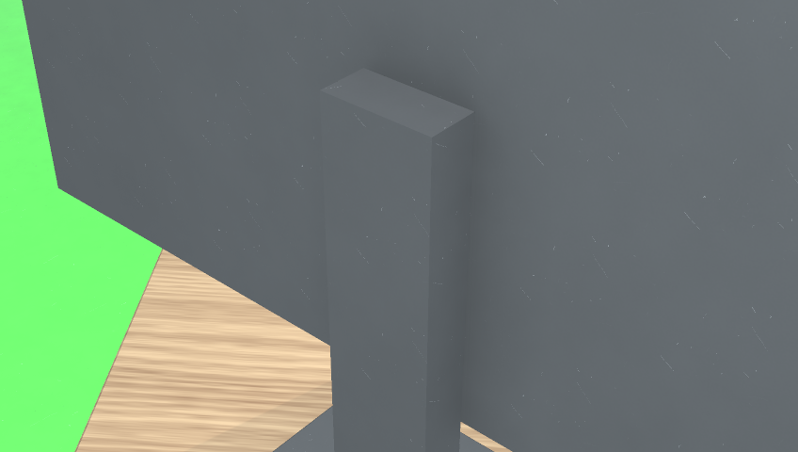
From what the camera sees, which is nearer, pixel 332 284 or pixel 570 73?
pixel 570 73

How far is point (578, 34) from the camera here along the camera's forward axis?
0.381 m

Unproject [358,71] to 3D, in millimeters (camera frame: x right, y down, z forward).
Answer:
(-16, -61, 453)

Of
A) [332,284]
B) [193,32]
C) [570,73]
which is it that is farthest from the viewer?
[193,32]

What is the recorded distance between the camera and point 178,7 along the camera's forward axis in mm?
521

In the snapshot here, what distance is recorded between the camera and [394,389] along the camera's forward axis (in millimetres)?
493

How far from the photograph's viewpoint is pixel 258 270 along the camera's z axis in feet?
1.878

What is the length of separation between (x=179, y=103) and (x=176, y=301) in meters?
0.260

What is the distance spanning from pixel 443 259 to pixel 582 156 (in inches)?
2.96

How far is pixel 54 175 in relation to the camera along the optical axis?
2080 millimetres

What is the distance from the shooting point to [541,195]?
0.424m

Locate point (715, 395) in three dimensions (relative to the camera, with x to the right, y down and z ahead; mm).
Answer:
(113, 60, 410)

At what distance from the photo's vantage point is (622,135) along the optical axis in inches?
15.26

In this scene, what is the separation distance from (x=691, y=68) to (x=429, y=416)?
0.200 metres

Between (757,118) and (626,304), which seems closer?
(757,118)

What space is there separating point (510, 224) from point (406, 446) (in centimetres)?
12.3

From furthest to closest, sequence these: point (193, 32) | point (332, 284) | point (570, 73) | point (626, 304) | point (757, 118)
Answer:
point (193, 32) → point (332, 284) → point (626, 304) → point (570, 73) → point (757, 118)

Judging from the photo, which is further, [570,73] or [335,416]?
[335,416]

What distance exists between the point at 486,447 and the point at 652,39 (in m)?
0.349

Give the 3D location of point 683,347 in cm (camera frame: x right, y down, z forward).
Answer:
(10.1, 4.3, 41.1)

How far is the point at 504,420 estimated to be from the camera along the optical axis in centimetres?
49.5

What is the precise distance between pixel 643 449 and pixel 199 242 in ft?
0.857

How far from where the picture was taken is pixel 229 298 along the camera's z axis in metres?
0.787
